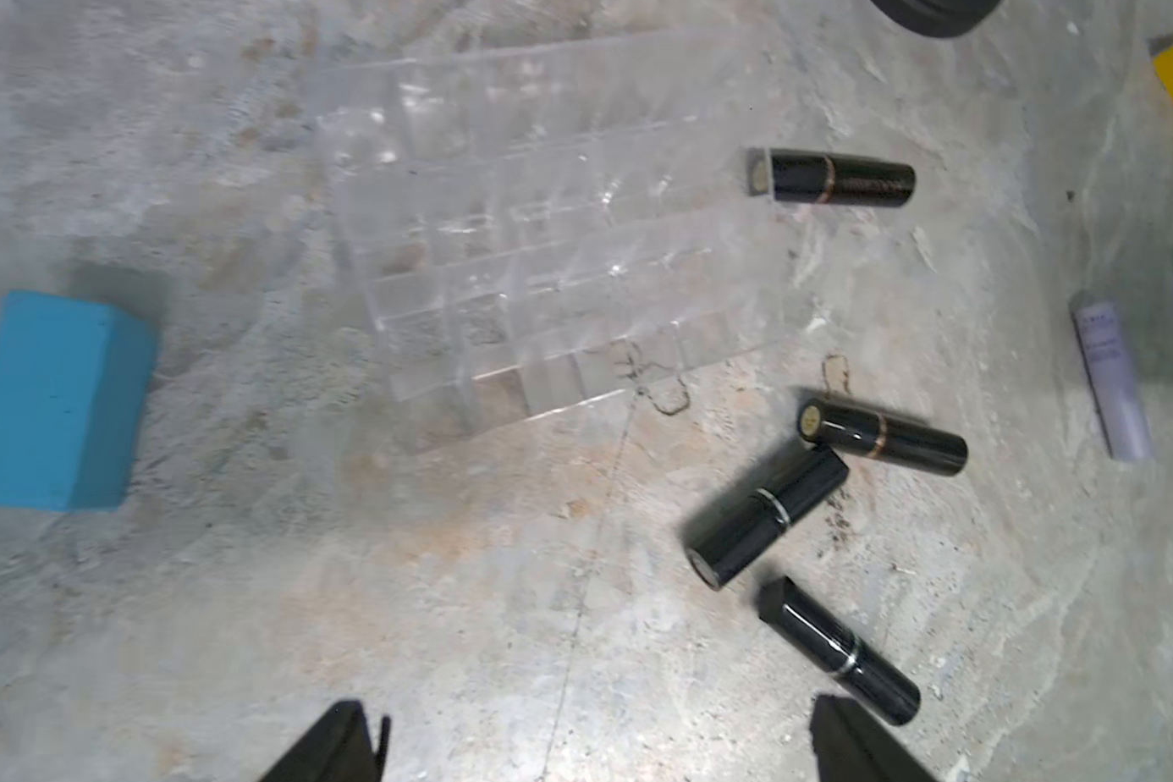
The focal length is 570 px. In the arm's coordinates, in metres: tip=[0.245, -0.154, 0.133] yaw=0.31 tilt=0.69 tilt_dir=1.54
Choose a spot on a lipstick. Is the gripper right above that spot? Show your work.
Lipstick: pixel (837, 652)
Where the gripper would land: (506, 609)
Gap right in the picture ≈ 0.133 m
Gap up in the picture ≈ -0.020 m
Picture right, in the arm's axes = (cos(yaw), sin(yaw)) = (cos(0.31), sin(0.31)) = (0.952, 0.305)
Picture up, in the arm's axes = (-sin(yaw), cos(yaw)) = (-0.305, 0.952)
Move = gap right · picture right + gap up · picture up = 0.133 · (0.952, 0.305) + (-0.020) · (-0.305, 0.952) = (0.133, 0.022) m
New position = tip + move = (0.245, -0.154) + (0.133, 0.022) = (0.378, -0.132) m
Distance to move = √(0.133² + 0.022²) = 0.135 m
Lined up (within 0.02 m)? 0.135 ≥ 0.02, so no
